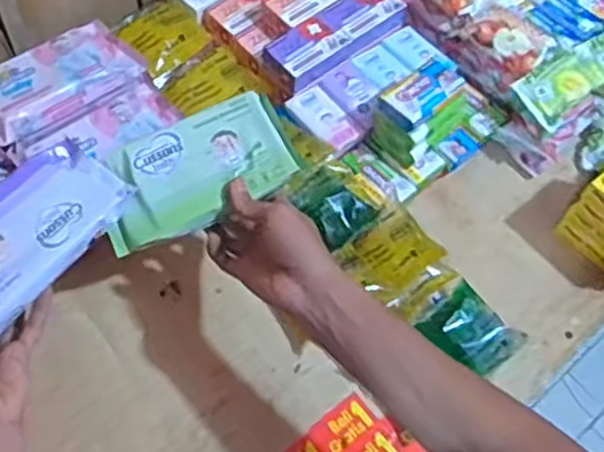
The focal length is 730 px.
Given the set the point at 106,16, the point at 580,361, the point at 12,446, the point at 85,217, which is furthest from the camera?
the point at 580,361

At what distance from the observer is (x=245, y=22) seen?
84.9cm

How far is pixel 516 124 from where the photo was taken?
0.838 metres

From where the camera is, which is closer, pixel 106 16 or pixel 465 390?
pixel 465 390

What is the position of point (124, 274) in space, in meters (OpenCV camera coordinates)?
(-0.187, 0.050, 0.758)

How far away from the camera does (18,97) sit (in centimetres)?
71.3

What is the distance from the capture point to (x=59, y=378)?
709mm

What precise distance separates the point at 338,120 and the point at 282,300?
0.908 ft

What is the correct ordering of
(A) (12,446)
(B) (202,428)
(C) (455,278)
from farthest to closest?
1. (C) (455,278)
2. (B) (202,428)
3. (A) (12,446)

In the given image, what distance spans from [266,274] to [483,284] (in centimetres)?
31.2

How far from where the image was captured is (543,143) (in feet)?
2.727

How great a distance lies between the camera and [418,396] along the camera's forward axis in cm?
53.9

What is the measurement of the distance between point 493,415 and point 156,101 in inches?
18.75

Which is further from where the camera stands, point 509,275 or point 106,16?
point 106,16

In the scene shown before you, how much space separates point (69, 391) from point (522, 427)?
0.415 metres

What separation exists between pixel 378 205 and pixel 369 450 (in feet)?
0.762

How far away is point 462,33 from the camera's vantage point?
0.857 metres

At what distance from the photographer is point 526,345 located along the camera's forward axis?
75.3 cm

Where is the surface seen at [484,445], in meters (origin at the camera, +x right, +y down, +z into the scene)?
(0.121, 0.147, 0.518)

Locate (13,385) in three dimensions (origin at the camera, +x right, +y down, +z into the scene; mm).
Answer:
(-216, 119, 538)

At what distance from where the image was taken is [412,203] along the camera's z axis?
81.9 centimetres

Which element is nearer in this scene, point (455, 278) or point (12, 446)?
point (12, 446)

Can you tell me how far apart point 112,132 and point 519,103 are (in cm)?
44.7
